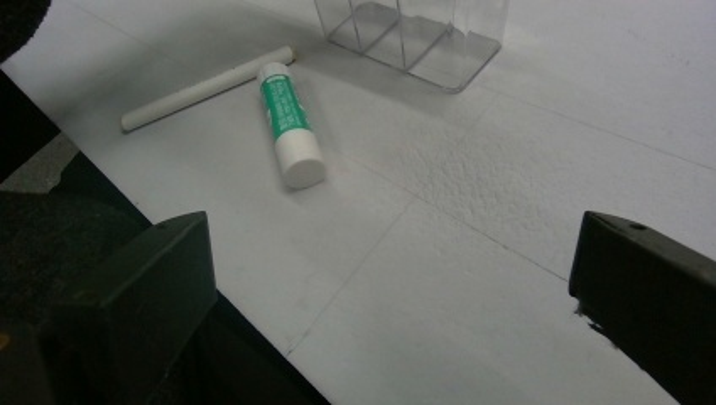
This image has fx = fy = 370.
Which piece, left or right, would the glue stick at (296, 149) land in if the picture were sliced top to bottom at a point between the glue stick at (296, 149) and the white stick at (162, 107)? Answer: right
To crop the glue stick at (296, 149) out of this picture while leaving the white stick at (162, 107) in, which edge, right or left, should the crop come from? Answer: right
